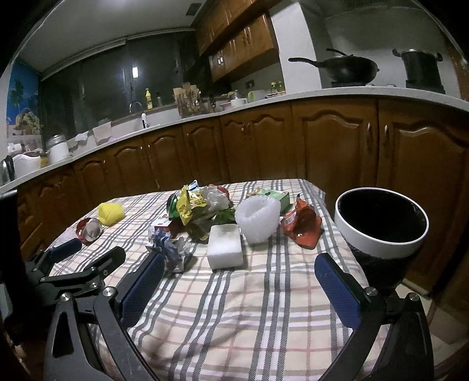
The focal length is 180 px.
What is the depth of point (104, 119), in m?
1.445
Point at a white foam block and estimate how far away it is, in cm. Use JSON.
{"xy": [225, 246], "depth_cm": 24.9}
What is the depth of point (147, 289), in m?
0.079
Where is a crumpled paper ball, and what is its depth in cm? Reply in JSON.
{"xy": [169, 249], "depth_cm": 24.5}
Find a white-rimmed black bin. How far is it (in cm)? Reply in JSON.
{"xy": [381, 225], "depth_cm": 30.3}
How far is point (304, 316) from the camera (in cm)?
14.6
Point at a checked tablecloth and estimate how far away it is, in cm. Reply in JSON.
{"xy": [235, 316], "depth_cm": 16.6}
